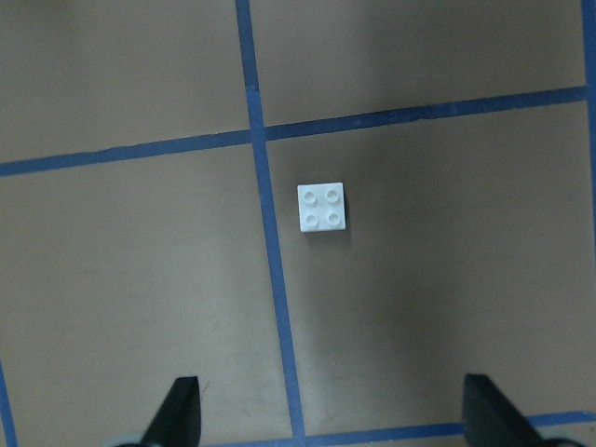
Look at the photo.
Compute the depth of the point at [449, 345] in camera coordinates.
(1) 0.711 meters (2) 0.328 meters
2
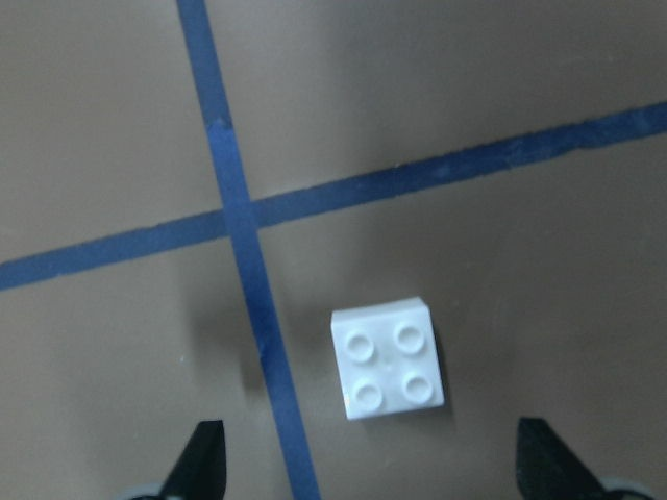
Compute the depth of the point at [59, 281] in camera coordinates.
(1) 0.090 meters (2) 0.363 meters (3) 0.180 meters (4) 0.729 meters
3
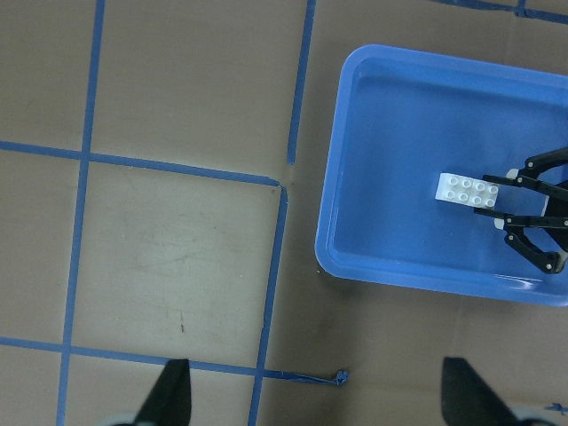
Compute the depth of the point at [214, 169] in camera coordinates.
(1) 0.499 meters (2) 0.103 meters (3) 0.174 meters (4) 0.295 meters
1
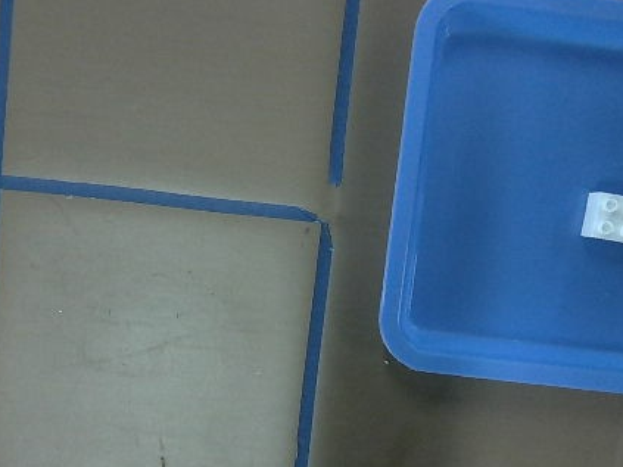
Compute the depth of the point at [258, 50] in camera coordinates.
(1) 0.234 meters (2) 0.497 meters (3) 0.052 meters (4) 0.110 meters
2
